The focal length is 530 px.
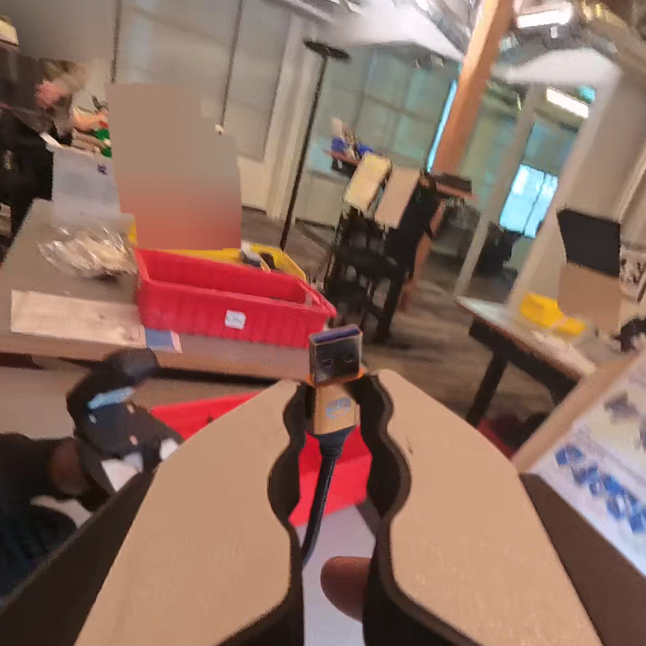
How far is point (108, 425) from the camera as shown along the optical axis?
0.490m

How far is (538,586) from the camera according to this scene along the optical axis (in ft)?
0.219

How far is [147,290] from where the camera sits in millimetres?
1060

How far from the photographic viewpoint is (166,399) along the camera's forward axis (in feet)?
3.096

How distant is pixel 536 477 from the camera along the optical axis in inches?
3.52

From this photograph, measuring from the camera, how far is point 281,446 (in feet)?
0.325

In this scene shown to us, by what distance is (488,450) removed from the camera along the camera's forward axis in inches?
3.80
